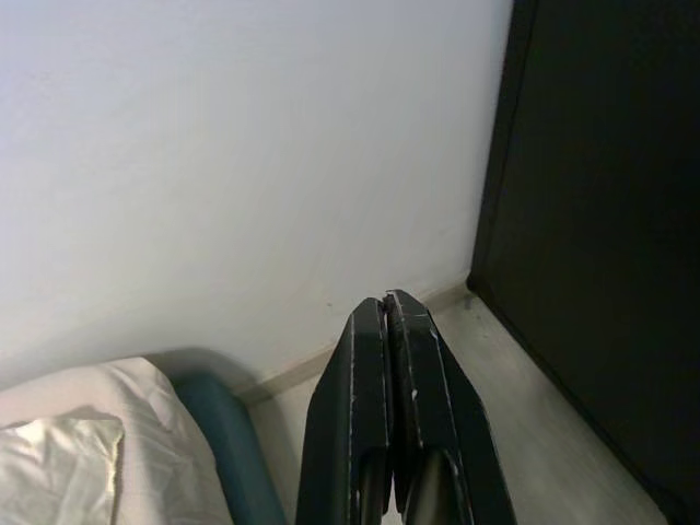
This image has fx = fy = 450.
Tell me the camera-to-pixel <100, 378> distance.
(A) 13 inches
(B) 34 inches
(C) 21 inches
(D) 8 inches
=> (C) 21 inches
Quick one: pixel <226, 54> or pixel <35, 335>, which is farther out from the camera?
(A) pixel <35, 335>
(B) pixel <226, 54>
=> (A) pixel <35, 335>
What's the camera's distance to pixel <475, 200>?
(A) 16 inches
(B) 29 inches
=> (B) 29 inches
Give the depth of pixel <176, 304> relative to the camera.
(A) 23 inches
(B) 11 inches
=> (A) 23 inches
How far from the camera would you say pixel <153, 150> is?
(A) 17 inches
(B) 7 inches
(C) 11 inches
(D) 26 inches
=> (A) 17 inches
